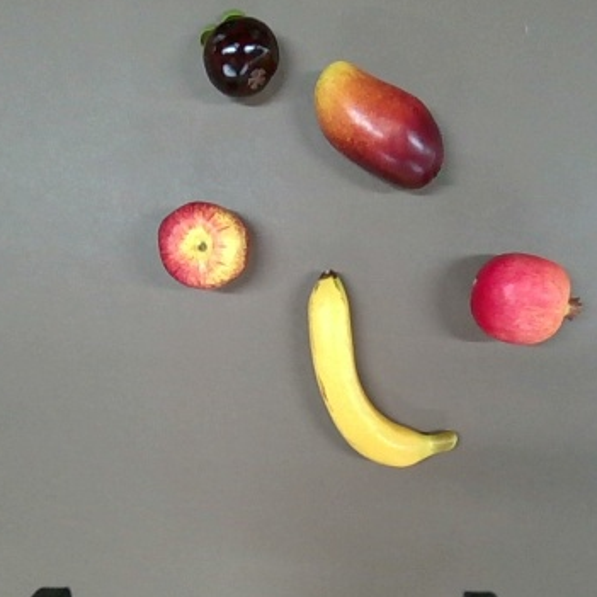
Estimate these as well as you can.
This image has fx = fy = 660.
Q: Split the photo with one vertical cut so the red apple near (204, 244) and the red-and-yellow mango land in different parts: is the red-and-yellow mango in the left or right part?
A) right
B) left
A: A) right
Q: Where would you grab the pinker apple near (523, 298), its left or right side, to pull it in toward the middle of the image?
A) right
B) left
A: B) left
Q: After mirroring the image left-to-right, would the red-and-yellow mango sit to the left or right of the dark mangosteen?
A) left
B) right
A: A) left
Q: If this image were shown on a transparent display and viewed from its back, is the pinker apple near (523, 298) to the right or left of the red apple near (204, 244)?
A) left
B) right
A: A) left
Q: Which direction would be a mistaken instruction for sliding from the dark mangosteen over to the yellow banana in this image, left or right?
A) left
B) right
A: A) left
